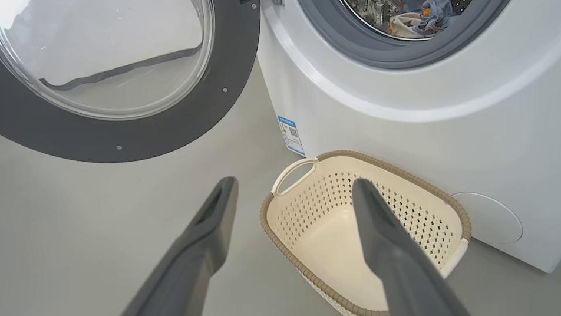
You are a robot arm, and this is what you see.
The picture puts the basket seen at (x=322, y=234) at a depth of twenty-three inches.
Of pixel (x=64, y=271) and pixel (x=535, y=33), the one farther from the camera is pixel (x=64, y=271).
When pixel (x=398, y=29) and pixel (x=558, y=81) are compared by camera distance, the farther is pixel (x=398, y=29).
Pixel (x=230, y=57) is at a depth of nineteen inches.
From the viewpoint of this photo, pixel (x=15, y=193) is thirty-eight inches away.
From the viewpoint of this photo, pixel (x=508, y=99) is twelve inches away.
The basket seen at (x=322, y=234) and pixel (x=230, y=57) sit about fifteen inches from each other.
